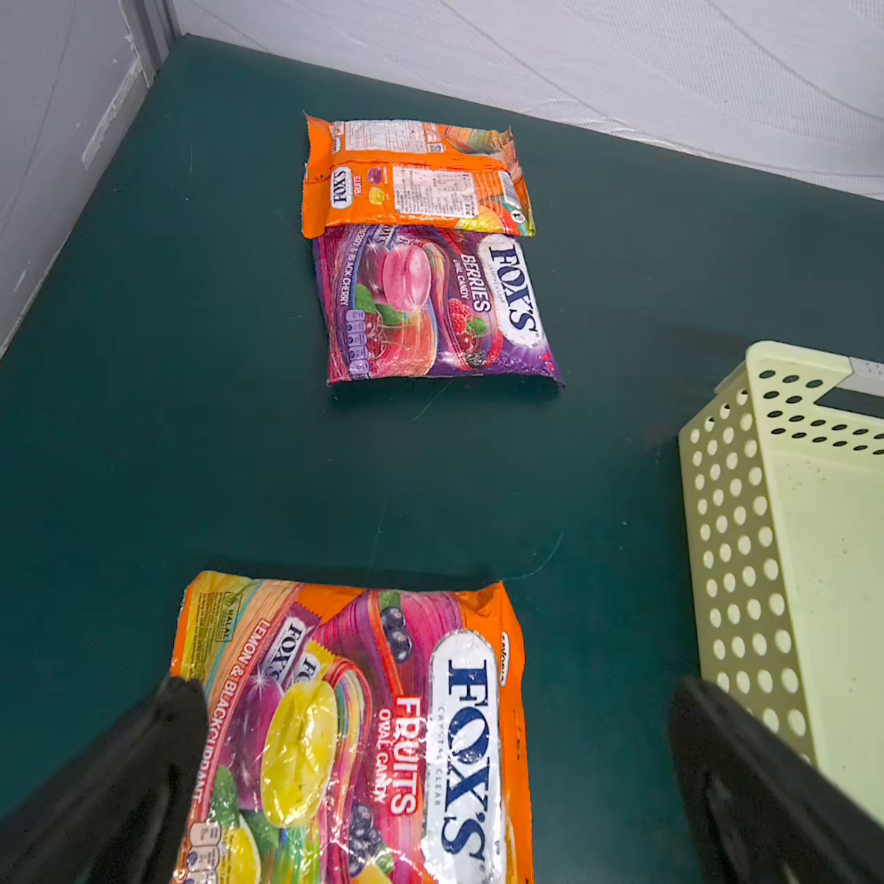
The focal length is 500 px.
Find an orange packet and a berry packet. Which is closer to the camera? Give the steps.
Orange packet: pixel (389, 170), depth ≈ 35.9 cm
Berry packet: pixel (423, 292), depth ≈ 31.9 cm
Depths: 31.9 < 35.9
Answer: berry packet
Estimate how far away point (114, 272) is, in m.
0.324
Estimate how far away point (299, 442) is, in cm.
29.4
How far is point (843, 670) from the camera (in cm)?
27.9
